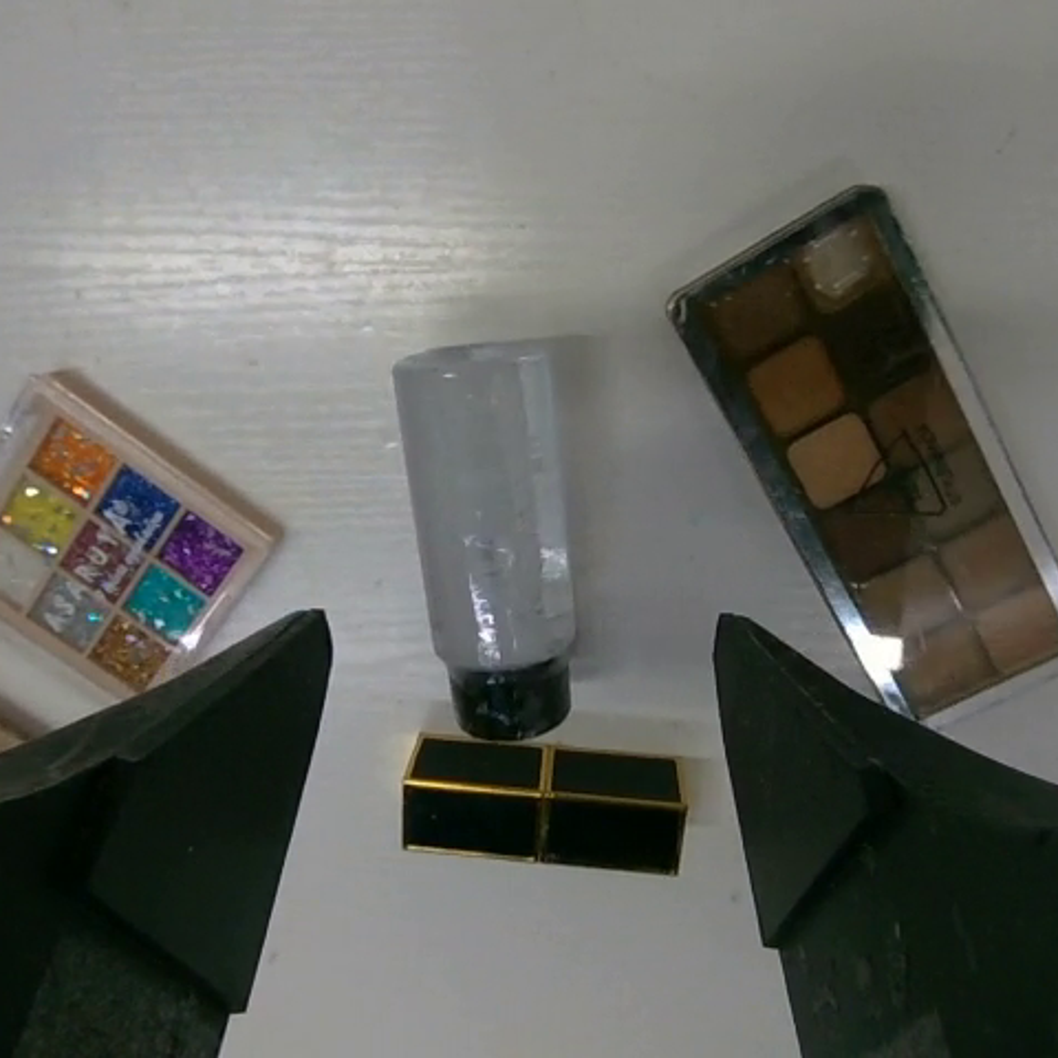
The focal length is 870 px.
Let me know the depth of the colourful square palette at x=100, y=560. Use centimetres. 23.2 cm
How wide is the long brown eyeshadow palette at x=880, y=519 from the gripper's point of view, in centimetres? 5.4 cm
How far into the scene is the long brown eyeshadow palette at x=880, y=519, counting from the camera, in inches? 8.4 in
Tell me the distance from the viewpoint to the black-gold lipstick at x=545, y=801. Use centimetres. 22.7 cm
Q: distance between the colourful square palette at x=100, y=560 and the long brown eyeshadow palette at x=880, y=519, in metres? 0.204 m
